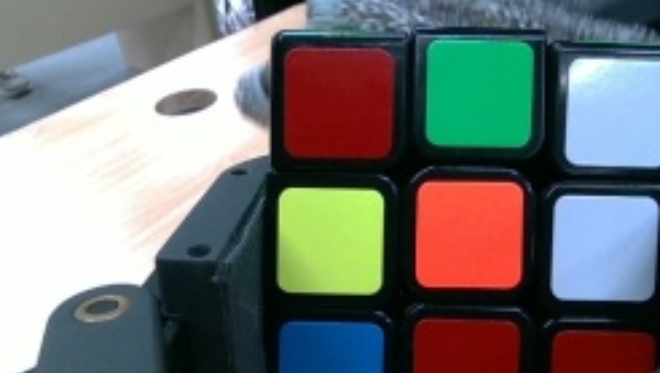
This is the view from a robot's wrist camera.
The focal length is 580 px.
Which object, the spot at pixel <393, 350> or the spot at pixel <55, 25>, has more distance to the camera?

The spot at pixel <55, 25> is further.

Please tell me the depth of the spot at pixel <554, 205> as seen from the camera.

The depth is 8.1cm.

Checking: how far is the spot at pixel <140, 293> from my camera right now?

Its depth is about 7.4cm.

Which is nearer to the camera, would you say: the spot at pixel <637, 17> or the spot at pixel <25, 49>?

It's the spot at pixel <637, 17>.

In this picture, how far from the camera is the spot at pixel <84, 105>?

I'd estimate 49.8cm.

